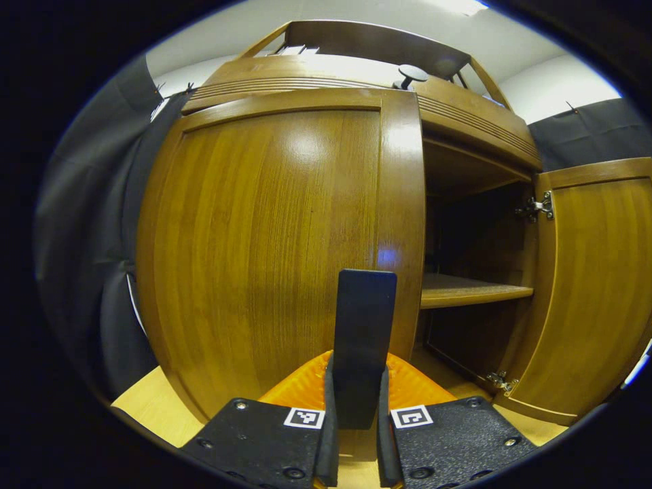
Weighing point x=420, y=350 against point x=341, y=294 for camera distance, the nearer is point x=341, y=294.
In this photo, of point x=211, y=334 and point x=496, y=231, the more distant one is point x=496, y=231.
The distance from the camera to point x=376, y=127 comes out to 17.3 centimetres.
Relative to the camera, point x=405, y=226 sits at a depth of 16.3 centimetres.
From the lens, point x=397, y=110 is about 16.6 centimetres away.
